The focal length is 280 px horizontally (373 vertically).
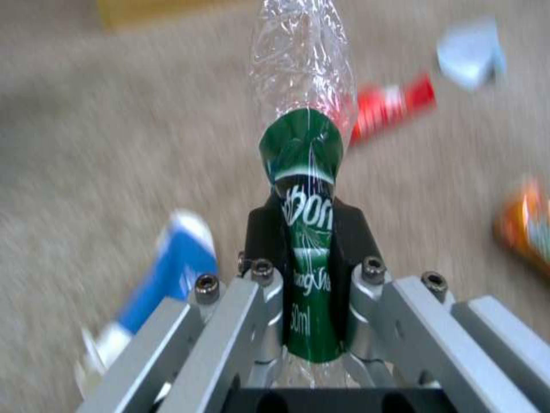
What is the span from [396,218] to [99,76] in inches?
19.73

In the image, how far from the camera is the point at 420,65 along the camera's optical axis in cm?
47.8

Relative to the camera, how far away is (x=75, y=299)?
0.885 ft

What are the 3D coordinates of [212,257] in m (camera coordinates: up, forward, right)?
(-0.036, 0.259, -0.059)

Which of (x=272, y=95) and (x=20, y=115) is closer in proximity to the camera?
(x=272, y=95)

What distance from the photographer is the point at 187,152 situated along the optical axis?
1.228ft

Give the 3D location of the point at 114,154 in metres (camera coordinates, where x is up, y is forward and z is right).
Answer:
(0.052, 0.376, -0.218)

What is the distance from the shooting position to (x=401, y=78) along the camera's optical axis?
0.457 meters

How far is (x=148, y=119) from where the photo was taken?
413mm

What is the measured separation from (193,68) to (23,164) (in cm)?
26.3

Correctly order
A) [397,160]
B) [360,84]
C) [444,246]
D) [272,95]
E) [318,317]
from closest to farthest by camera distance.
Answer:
[318,317] → [272,95] → [444,246] → [397,160] → [360,84]

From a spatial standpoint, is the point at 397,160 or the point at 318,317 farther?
the point at 397,160

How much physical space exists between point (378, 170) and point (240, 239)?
18.5 centimetres

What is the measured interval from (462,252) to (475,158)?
0.127 m

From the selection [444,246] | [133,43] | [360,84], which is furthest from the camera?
[133,43]

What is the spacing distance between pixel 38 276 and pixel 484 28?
772mm

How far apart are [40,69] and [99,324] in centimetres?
43.5

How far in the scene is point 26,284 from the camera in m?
0.279

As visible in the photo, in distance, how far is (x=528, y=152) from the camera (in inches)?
14.26

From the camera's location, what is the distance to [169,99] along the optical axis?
0.438m

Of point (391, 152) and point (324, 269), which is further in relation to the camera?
point (391, 152)

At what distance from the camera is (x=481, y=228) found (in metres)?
0.302

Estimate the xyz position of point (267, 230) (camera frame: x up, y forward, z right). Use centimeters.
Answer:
(-0.7, 10.7, -0.3)
